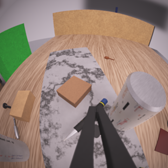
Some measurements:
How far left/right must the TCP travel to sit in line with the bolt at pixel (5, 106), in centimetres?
27.3 cm to the left.
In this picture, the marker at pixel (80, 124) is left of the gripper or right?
Left.
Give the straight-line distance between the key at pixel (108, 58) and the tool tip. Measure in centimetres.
28.8 cm.
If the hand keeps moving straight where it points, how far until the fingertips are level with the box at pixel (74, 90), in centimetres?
7.1 cm.
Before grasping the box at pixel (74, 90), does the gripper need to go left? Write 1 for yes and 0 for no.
1
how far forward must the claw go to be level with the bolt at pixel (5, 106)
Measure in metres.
0.014 m.
